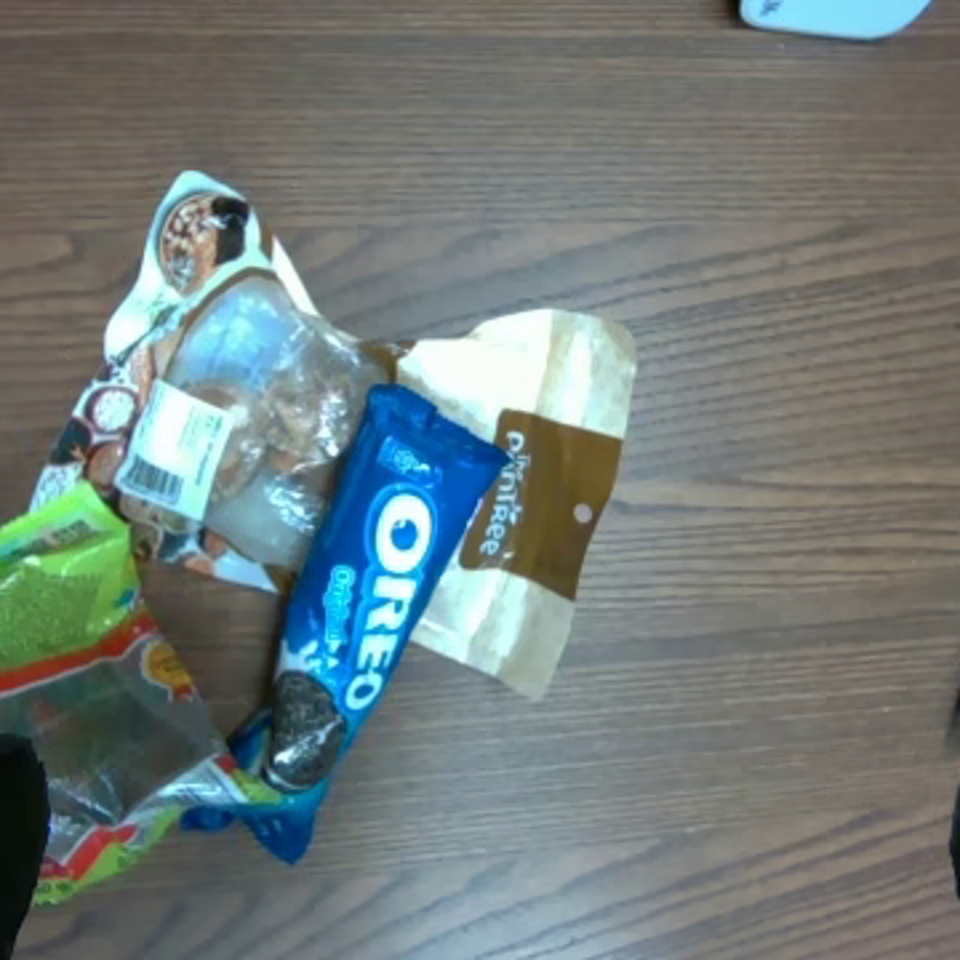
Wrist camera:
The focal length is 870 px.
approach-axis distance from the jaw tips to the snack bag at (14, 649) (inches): 7
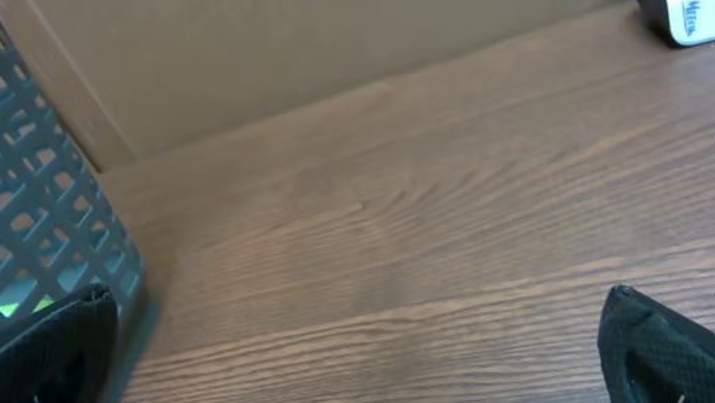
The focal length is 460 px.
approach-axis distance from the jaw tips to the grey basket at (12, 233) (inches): 6
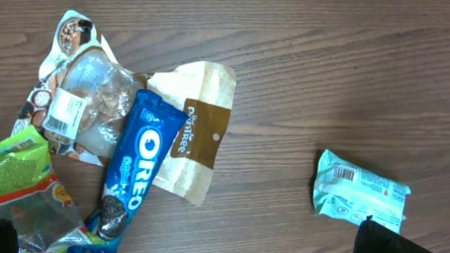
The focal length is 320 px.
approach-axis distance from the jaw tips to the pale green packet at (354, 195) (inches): 9
